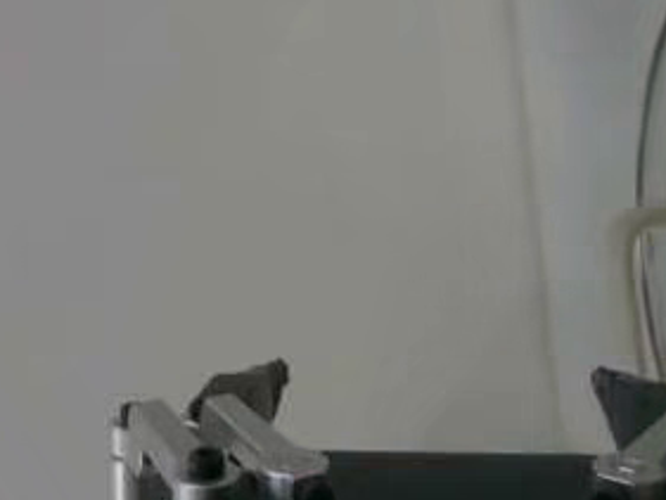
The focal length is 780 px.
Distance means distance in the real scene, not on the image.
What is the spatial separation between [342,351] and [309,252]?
0.09 metres

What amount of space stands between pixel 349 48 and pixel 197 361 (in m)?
0.30

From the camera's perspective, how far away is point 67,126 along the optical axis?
689mm

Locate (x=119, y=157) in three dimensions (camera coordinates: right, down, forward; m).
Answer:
(-0.182, -0.081, 0.689)

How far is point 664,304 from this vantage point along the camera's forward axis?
1.363 ft

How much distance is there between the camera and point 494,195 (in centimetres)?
66.9

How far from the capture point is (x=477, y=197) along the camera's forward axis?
0.67m

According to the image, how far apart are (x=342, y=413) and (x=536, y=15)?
14.73 inches

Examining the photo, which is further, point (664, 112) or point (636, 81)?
point (636, 81)

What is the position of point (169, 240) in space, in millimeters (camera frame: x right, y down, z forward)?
(-139, -9, 693)

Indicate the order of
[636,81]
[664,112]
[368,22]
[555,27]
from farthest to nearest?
[368,22], [555,27], [636,81], [664,112]

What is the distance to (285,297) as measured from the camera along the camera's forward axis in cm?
69.1

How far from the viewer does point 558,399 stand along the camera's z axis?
684mm

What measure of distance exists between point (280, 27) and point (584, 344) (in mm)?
364

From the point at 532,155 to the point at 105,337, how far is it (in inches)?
15.79

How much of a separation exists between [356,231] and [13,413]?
337 millimetres

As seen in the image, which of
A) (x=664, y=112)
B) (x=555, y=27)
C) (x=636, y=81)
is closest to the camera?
(x=664, y=112)

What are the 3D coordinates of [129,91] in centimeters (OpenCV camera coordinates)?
(-17.4, -13.7, 68.3)

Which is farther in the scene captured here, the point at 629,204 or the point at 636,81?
the point at 629,204

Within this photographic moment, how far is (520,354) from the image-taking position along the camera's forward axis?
2.239 ft

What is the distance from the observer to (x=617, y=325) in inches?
19.52

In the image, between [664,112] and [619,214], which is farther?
[619,214]

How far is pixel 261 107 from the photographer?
67.6cm
